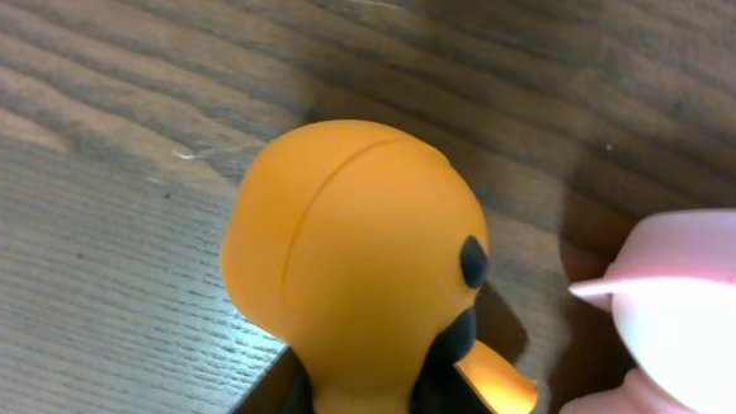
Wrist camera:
Input: Where along the depth axis is the spot at (103,62), counting from the camera? Roughly is fine.
Output: 126 mm
Input: is the spot at (132,155) further away than 70 mm from cam
Output: Yes
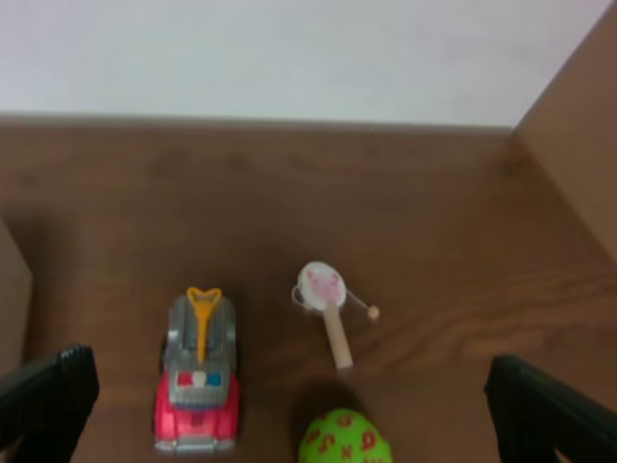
Input: Where along the depth axis is the spot at (573,394), counting from the camera? Roughly is fine.
Output: 75 mm
Input: is the spot at (180,40) further away than 930 mm from cam
Output: No
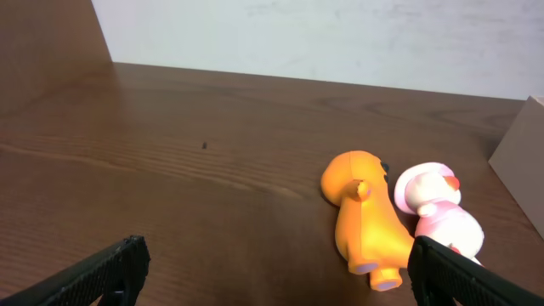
Input: Where along the depth axis is the spot at (526,258), counting from the camera? Roughly is fine.
Output: 266 mm
Input: is the spot at (268,29) further away than 1200 mm from cam
Output: No
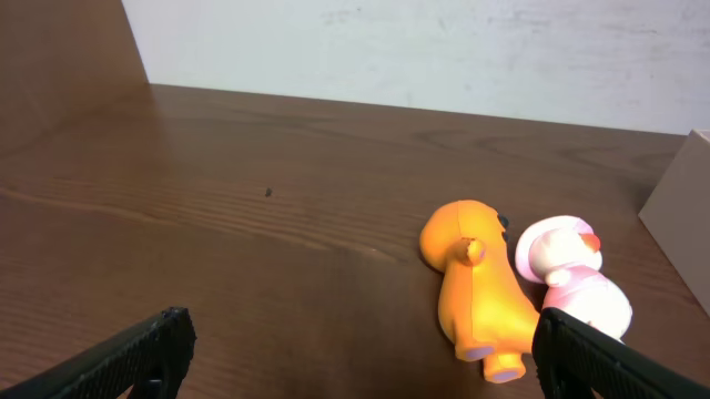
Input: Where along the depth axis is the spot at (43,54), counting from the camera? Roughly is fine.
Output: 497 mm
Input: is the spot at (387,226) further away than 700 mm from cam
Output: No
